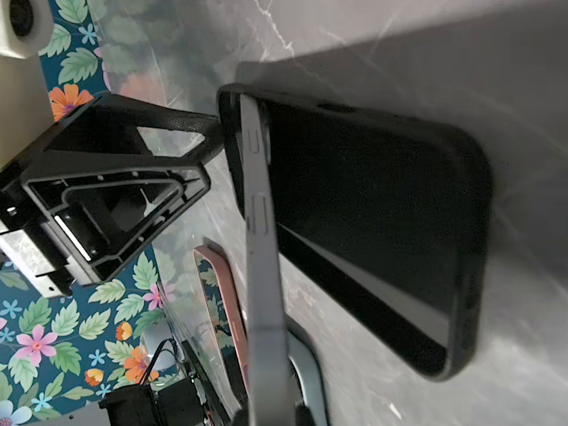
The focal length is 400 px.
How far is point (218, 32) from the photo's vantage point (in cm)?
21.2

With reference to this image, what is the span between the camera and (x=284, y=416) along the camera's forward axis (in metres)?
0.076

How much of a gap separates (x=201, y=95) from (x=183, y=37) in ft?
0.132

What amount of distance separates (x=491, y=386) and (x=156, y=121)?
0.621 feet

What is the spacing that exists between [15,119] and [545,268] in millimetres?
229

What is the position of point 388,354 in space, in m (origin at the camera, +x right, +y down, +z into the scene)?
(0.040, 0.051, 0.158)

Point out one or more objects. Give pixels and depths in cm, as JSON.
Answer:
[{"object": "case", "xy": [384, 225], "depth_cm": 12.8}]

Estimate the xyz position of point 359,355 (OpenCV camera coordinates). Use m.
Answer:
(0.033, 0.058, 0.177)

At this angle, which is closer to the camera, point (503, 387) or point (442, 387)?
point (503, 387)

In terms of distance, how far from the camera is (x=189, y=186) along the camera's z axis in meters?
0.191

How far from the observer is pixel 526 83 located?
0.084 meters

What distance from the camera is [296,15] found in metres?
0.146

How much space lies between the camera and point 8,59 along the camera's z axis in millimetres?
182

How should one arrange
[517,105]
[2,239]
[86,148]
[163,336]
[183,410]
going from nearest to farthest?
1. [517,105]
2. [2,239]
3. [86,148]
4. [183,410]
5. [163,336]

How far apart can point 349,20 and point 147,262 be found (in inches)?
31.66

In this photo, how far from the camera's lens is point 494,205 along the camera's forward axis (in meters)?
0.099

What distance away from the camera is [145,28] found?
13.60 inches

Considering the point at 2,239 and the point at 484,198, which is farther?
the point at 2,239
